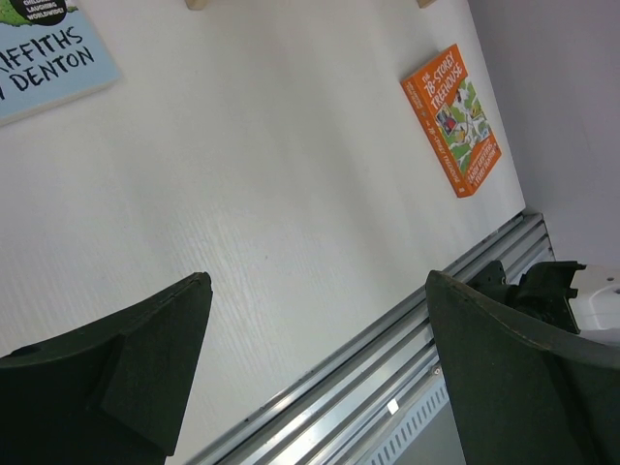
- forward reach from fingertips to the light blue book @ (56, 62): 174 millimetres
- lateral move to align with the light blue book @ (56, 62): Left by 182 millimetres
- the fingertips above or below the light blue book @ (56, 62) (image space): Below
